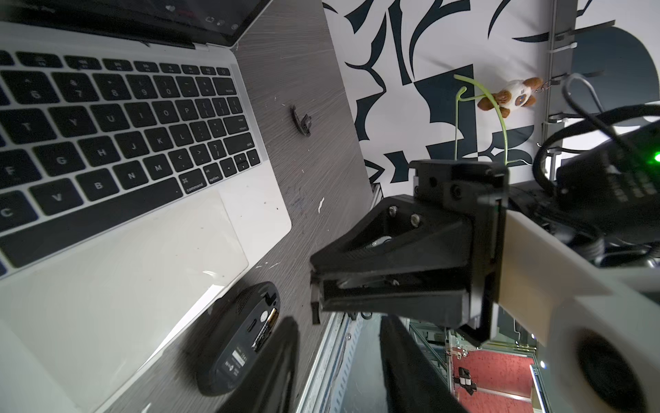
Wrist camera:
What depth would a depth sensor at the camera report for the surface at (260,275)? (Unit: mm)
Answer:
~277 mm
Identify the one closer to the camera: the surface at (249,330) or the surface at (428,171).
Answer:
the surface at (428,171)
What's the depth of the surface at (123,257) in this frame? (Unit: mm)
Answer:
~159 mm
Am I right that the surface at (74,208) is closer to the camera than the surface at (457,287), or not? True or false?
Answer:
false
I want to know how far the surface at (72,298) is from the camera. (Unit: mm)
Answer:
~136 mm
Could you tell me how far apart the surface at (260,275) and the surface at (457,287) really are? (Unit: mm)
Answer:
~227 mm
